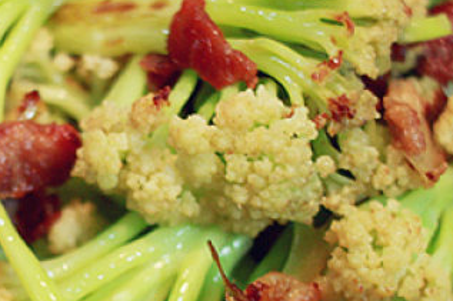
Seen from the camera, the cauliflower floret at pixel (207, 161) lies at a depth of 8.9 inches.
